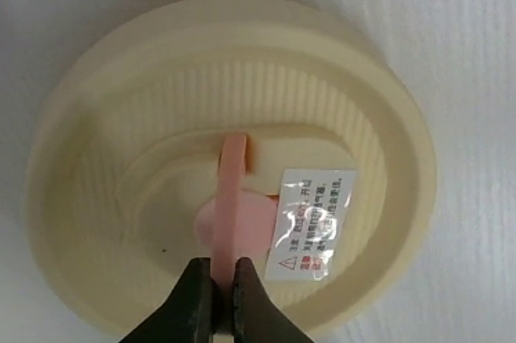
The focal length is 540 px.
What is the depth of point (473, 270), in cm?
19.8
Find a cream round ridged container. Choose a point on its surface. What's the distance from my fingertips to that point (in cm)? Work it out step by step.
Where the fingertips would meet: at (220, 272), depth ≈ 14.9 cm
Cream round ridged container: at (134, 125), depth ≈ 13.6 cm
Ahead = object depth - fingertip depth = 13.6 - 14.9 = -1.3 cm
Right of the fingertips ≈ -2.2 cm
Down from the fingertips ≈ -3.9 cm
Total distance = √(ahead² + right² + down²) = √((-1.3)² + (-2.2)² + (-3.9)²) = 4.7 cm
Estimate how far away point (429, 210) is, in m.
0.154
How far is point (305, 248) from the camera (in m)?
0.159
